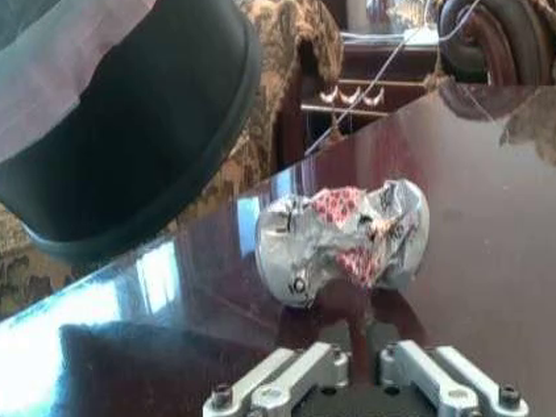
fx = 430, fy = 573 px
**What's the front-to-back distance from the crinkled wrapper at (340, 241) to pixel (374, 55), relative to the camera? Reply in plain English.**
About 1.238 m further away.

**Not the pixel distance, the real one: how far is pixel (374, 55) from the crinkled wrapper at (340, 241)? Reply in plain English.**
Roughly 1.344 m.

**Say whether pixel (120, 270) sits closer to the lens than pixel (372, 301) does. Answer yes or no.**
No

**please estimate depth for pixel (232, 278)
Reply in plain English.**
I'd say 0.318 m.

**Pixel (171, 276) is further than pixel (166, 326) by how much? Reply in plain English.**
Roughly 0.056 m farther from the camera.

